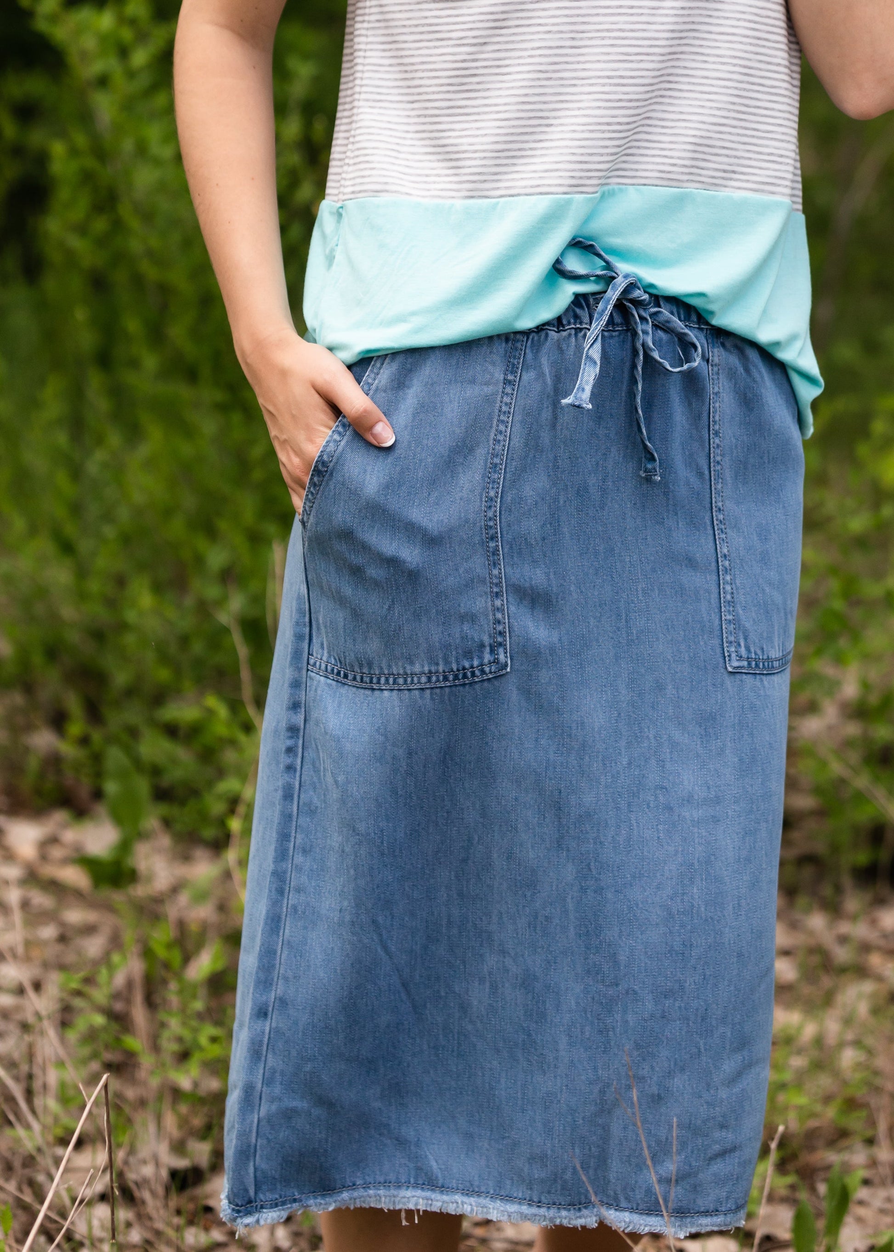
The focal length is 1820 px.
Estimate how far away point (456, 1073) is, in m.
1.424
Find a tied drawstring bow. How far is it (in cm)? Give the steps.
Location: (642, 338)
Opposite edges: (590, 241), (660, 478)
Size in the image = √((660 - 590)² + (478 - 241)²) = 247 px
Physical size ≈ 18.6 cm
Distance = focal length × physical size / size in the image = 1820 × 18.6 / 247 = 137.1 cm
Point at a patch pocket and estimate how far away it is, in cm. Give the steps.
Location: (415, 525)
Opposite edges: (382, 685), (449, 347)
Size in the image = √((449 - 382)² + (685 - 347)²) = 345 px
Physical size ≈ 25.9 cm
Distance = focal length × physical size / size in the image = 1820 × 25.9 / 345 = 136.6 cm
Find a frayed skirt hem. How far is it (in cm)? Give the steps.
Location: (480, 1209)
Opposite edges: (221, 1202), (743, 1221)
Size in the image = √((743 - 221)² + (1221 - 1202)²) = 522 px
Physical size ≈ 40.5 cm
Distance = focal length × physical size / size in the image = 1820 × 40.5 / 522 = 141.2 cm
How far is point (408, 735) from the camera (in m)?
1.380
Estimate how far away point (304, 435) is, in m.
1.395
